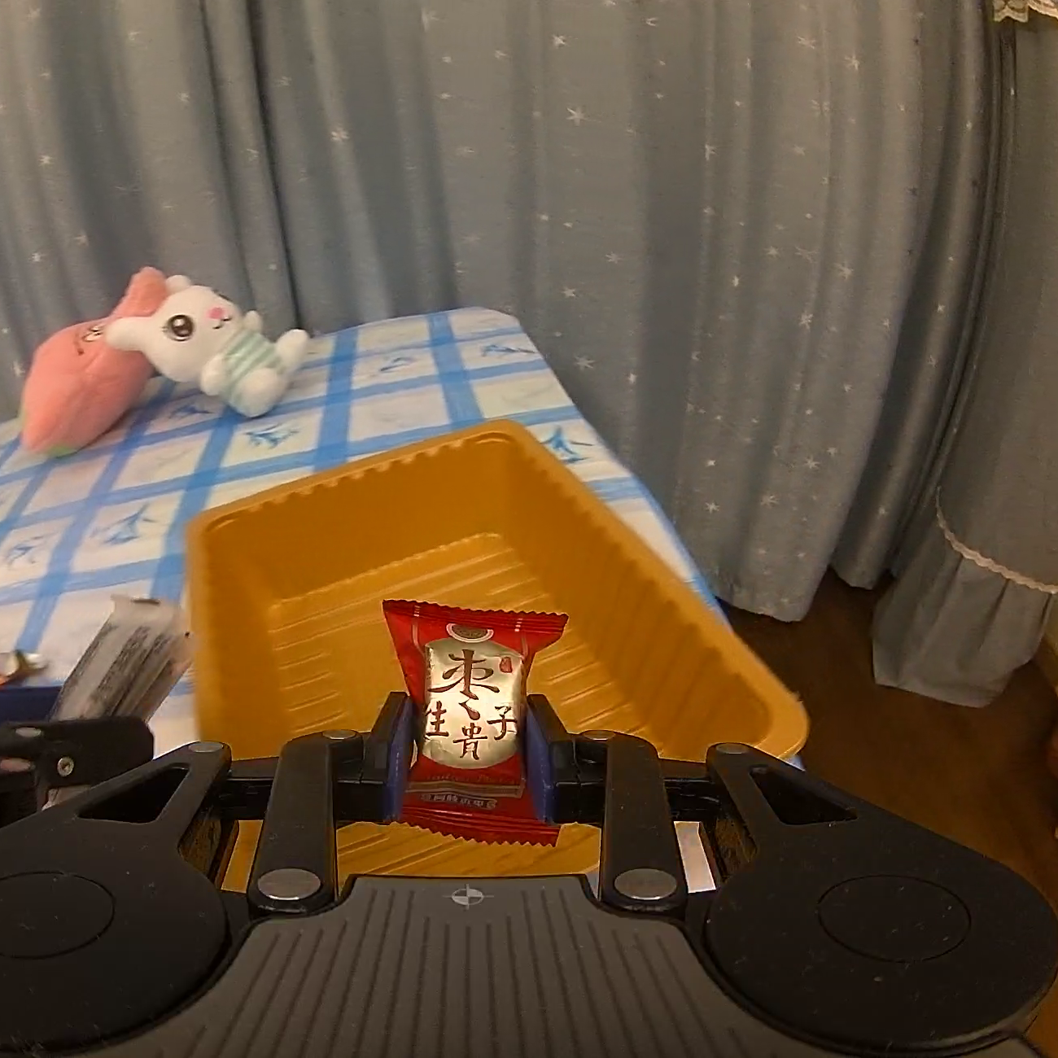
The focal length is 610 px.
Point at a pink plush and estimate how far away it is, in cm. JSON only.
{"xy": [81, 383], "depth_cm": 52.0}
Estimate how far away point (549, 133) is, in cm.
65.0
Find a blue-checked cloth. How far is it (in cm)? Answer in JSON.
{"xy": [27, 545], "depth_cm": 44.9}
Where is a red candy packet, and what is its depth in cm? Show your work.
Pixel: (465, 662)
Edge pixels: (465, 836), (474, 610)
Apparent size = sqrt((474 - 465)^2 + (836 - 610)^2) = 226 px
Real size ≈ 5.3 cm
Depth = focal length * real size / apparent size = 610 * 5.3 / 226 = 14.3 cm
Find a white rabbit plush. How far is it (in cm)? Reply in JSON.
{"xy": [198, 336], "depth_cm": 50.6}
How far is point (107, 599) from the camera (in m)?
0.390
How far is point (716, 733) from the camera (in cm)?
23.1
